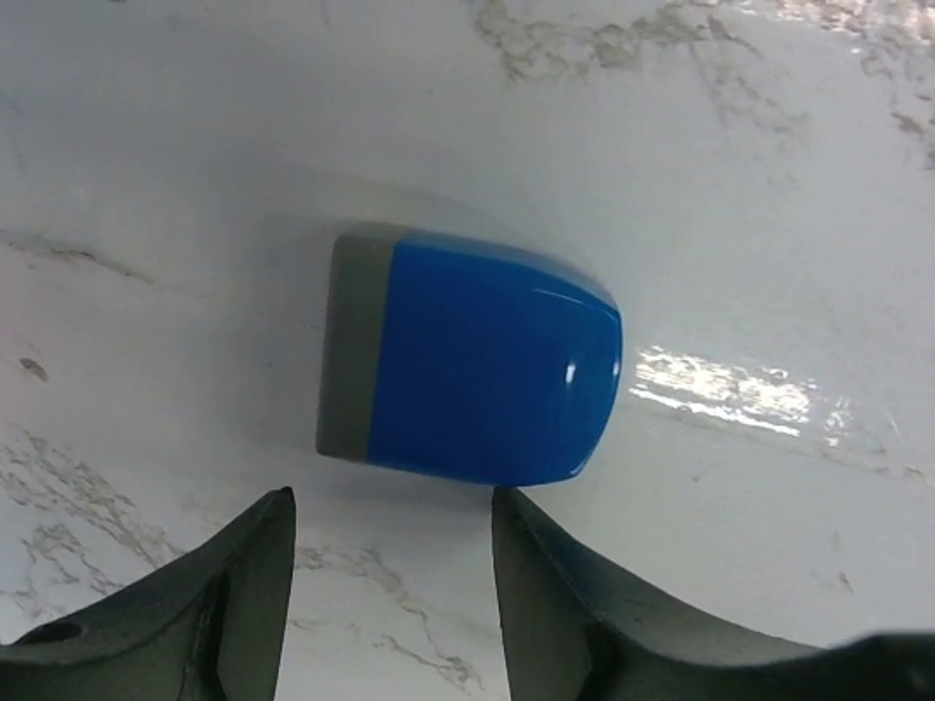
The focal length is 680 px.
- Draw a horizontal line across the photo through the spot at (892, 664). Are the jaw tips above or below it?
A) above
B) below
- A
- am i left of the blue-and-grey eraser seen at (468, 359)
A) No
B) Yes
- B
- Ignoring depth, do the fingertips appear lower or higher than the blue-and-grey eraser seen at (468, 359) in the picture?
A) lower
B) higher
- A
